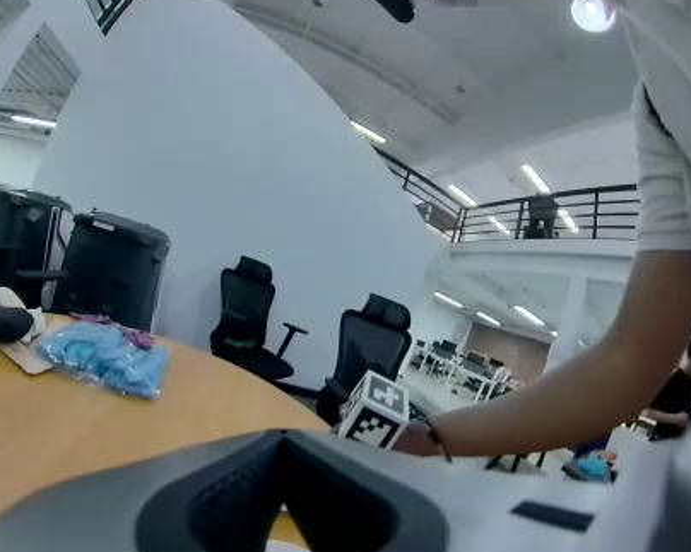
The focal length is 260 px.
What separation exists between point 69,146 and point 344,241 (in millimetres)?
2598

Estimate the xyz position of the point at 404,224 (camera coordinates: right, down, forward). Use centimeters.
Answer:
(65.7, -56.8, 290.7)

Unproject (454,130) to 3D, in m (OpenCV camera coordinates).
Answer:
(2.198, -2.836, 4.802)

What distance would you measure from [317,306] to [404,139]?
4.663 m

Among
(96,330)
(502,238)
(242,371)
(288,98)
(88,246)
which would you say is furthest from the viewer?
(502,238)

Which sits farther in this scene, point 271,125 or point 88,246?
point 271,125

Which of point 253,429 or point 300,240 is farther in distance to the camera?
point 300,240

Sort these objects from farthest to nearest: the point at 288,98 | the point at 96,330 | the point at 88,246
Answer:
the point at 288,98 > the point at 88,246 > the point at 96,330

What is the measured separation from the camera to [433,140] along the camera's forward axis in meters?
5.171

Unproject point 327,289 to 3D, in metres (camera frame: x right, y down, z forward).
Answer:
(-0.169, 0.131, 2.482)

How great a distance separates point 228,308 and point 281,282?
0.578m

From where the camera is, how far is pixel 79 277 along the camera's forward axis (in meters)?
0.947

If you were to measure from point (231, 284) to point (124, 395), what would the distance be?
1615 millimetres

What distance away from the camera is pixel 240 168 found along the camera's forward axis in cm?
197.2

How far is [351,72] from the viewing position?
434.6 centimetres

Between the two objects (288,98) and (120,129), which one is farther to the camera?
(288,98)

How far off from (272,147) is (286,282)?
1.209 m

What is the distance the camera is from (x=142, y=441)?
0.795ft

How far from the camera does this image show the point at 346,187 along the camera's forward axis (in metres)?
2.496

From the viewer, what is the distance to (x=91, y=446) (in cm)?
18.0

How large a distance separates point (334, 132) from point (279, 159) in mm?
648

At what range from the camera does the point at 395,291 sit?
115.36 inches

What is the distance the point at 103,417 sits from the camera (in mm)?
236
